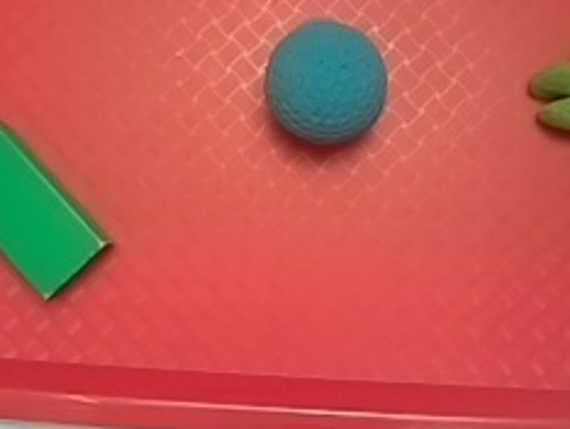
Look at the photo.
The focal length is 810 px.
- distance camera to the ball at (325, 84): 26.3 centimetres
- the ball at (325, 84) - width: 4.0 centimetres
